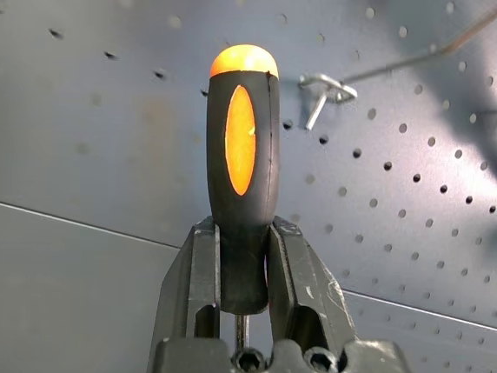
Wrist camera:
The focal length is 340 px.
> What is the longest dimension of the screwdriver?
8.9 cm
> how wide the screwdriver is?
2.4 cm
